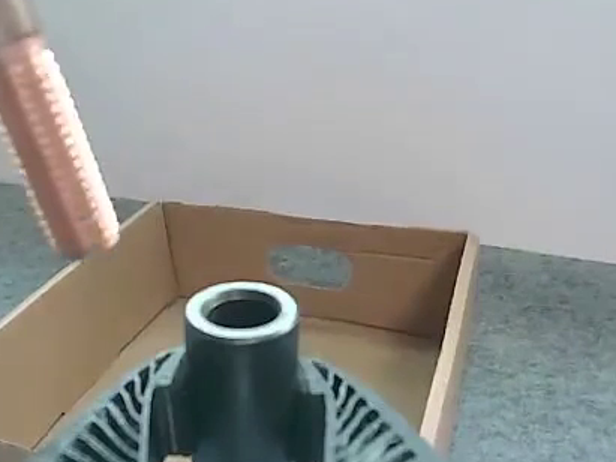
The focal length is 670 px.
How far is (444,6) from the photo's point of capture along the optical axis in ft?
1.293

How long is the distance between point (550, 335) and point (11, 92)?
13.28 inches

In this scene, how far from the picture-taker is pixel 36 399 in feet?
0.997

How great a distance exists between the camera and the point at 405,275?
0.351 meters

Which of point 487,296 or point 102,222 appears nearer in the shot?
point 102,222

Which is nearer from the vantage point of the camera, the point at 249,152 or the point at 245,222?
the point at 245,222

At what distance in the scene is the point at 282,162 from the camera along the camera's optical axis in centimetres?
48.3

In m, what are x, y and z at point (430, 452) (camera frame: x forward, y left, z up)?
(0.096, -0.018, -0.032)

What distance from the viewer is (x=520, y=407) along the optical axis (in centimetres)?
31.8

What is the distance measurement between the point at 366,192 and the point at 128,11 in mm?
207

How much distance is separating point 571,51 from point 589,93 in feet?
0.087

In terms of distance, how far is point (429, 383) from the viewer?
333 mm

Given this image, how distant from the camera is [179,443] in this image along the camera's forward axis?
0.371 feet

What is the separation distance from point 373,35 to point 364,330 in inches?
7.13

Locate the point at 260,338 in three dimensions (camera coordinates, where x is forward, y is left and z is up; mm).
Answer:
(105, 7, -17)

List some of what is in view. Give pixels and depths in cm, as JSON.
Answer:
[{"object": "box", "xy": [327, 336], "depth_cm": 36.9}, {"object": "dark sleeve", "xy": [240, 387], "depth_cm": 10.7}]

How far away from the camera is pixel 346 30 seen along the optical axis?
16.62 inches

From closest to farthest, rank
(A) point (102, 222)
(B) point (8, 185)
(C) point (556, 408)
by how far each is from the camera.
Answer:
(A) point (102, 222), (C) point (556, 408), (B) point (8, 185)
